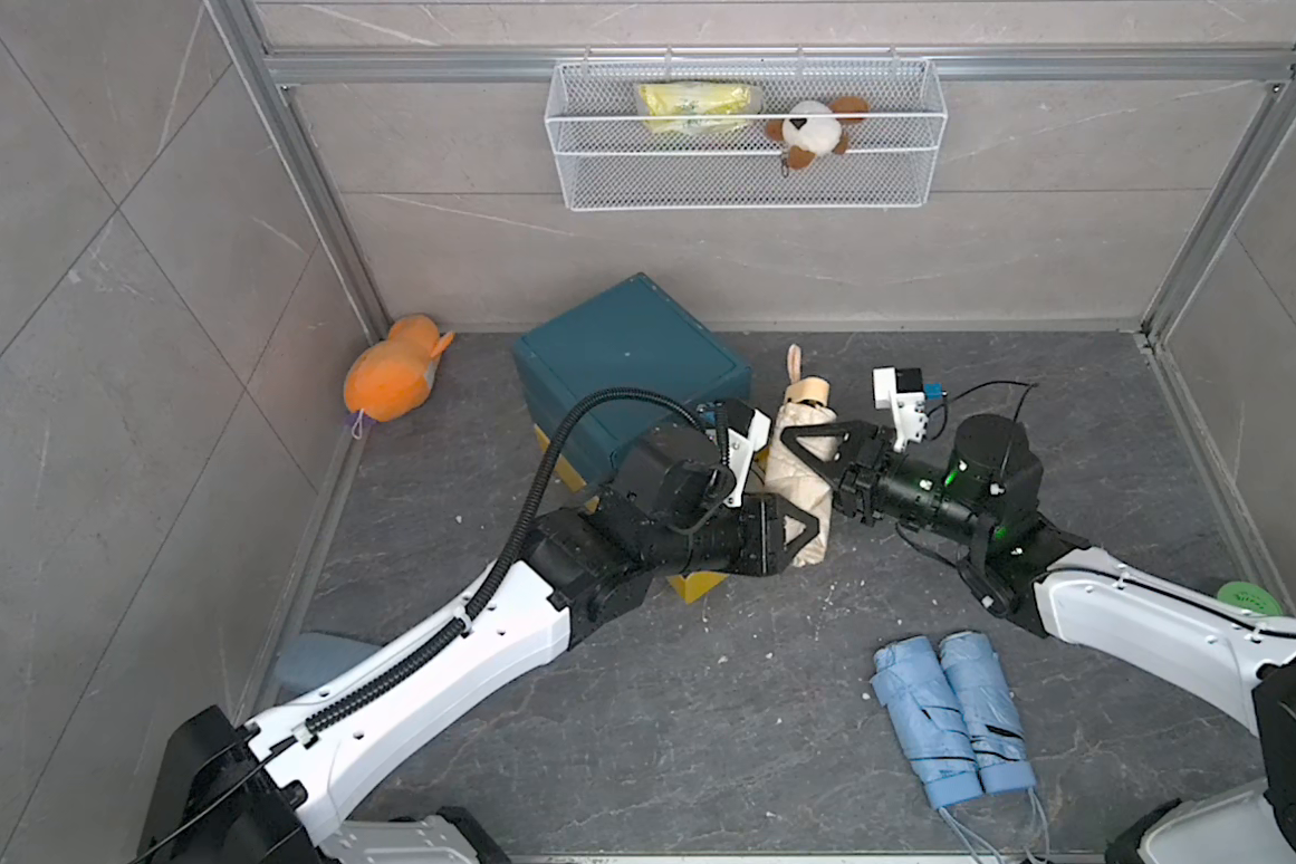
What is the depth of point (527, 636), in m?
0.504
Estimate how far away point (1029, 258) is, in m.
1.185
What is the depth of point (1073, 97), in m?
0.988
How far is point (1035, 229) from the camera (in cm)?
113.6
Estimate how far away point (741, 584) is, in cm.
96.5
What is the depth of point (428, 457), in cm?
108.9
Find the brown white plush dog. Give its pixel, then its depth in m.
(807, 131), 0.870 m
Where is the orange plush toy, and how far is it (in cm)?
(387, 382), 107.6 cm
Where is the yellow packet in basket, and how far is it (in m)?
(692, 111), 0.853 m
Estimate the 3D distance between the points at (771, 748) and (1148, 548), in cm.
52.9
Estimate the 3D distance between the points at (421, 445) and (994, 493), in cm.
77.9
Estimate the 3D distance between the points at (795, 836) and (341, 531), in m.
0.661
